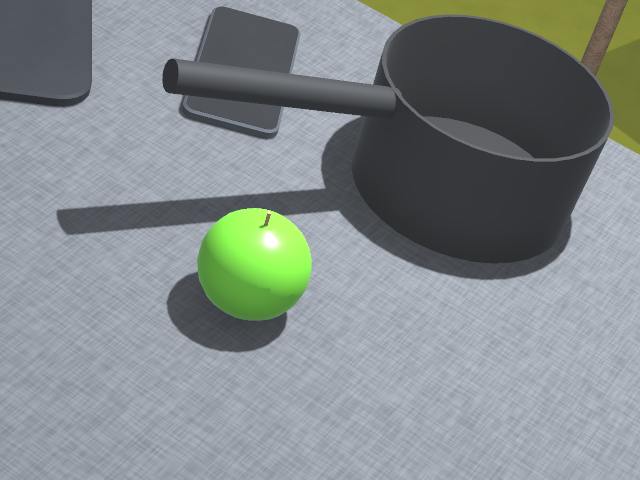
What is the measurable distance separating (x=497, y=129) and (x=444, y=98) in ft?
0.160

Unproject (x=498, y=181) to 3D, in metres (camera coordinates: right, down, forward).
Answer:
(0.120, -0.039, 1.090)

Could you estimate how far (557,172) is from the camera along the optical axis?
1.096 m

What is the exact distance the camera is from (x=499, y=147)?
1.245m

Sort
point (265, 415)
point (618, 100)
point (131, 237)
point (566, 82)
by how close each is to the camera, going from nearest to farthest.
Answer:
point (265, 415) < point (131, 237) < point (566, 82) < point (618, 100)

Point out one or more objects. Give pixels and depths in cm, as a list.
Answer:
- pot [468,100]: 124.7 cm

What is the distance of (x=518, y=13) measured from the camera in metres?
2.957

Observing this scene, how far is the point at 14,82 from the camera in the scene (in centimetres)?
115.0

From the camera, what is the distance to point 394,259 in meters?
1.120

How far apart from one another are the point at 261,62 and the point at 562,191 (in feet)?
0.880

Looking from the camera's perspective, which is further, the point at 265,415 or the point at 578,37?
the point at 578,37

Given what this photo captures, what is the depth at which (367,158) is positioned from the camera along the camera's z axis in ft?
3.772

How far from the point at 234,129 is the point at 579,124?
253 millimetres

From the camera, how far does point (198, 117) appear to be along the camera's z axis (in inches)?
46.50

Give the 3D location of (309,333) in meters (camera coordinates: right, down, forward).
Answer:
(-0.007, 0.060, 1.043)

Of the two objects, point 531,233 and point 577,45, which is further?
point 577,45

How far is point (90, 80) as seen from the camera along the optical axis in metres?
1.175

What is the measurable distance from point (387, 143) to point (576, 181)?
0.133 m
